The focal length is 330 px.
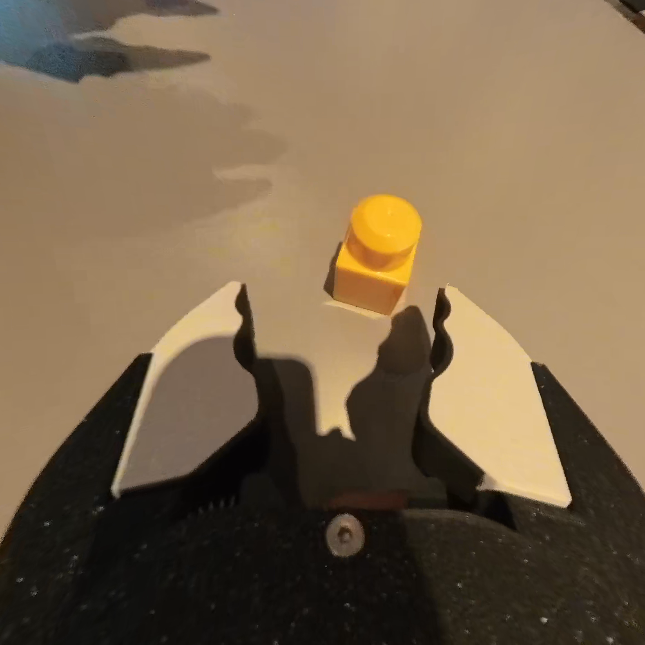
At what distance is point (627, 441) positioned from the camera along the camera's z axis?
148mm

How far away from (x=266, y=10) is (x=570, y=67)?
0.245 meters

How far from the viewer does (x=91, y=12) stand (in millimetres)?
250

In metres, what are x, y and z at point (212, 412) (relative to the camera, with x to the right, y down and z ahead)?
(-0.023, 0.019, 0.074)

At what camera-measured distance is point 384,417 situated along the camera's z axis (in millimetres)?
153

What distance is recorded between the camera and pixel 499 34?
0.246m

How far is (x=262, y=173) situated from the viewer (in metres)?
0.200

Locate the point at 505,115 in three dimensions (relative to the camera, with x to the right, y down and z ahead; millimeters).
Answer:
(129, -147, 217)

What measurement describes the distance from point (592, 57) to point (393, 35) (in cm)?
16.0

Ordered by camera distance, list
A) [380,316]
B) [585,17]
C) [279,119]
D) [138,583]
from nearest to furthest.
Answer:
[138,583]
[380,316]
[279,119]
[585,17]

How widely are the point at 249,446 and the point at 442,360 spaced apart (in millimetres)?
56

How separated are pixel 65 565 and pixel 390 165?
218mm

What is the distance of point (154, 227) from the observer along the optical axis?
7.38 inches

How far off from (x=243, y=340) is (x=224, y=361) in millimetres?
16

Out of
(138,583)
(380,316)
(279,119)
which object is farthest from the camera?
(279,119)

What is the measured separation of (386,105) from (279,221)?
0.397 feet

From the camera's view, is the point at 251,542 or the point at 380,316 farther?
the point at 380,316

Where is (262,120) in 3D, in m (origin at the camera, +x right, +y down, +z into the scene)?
(-0.040, -0.135, 0.214)

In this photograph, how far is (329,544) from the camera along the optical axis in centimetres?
5.1

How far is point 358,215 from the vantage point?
126 millimetres

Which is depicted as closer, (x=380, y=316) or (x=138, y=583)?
(x=138, y=583)

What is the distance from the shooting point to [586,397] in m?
0.155
